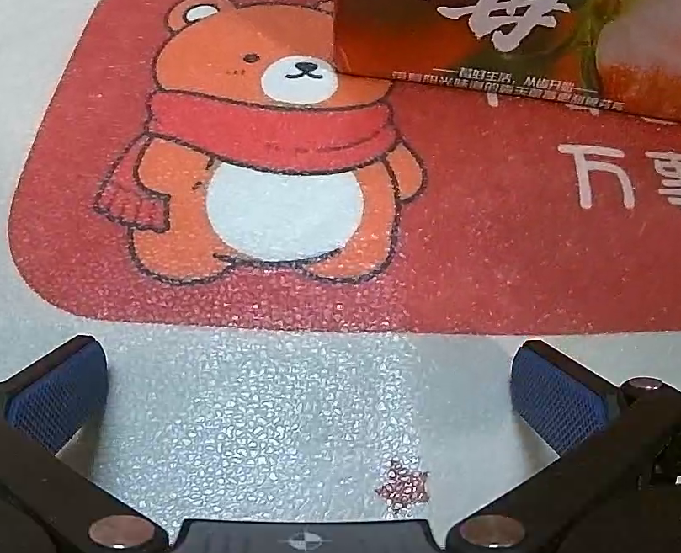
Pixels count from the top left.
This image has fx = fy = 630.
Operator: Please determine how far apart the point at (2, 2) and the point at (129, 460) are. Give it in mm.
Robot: 214 mm.
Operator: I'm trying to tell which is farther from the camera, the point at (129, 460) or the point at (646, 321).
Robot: The point at (646, 321).
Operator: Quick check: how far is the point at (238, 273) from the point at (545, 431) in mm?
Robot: 91 mm.
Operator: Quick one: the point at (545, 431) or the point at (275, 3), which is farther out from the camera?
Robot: The point at (275, 3).
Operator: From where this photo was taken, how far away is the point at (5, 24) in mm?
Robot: 225 mm.
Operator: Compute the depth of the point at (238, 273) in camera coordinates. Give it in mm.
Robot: 172 mm.
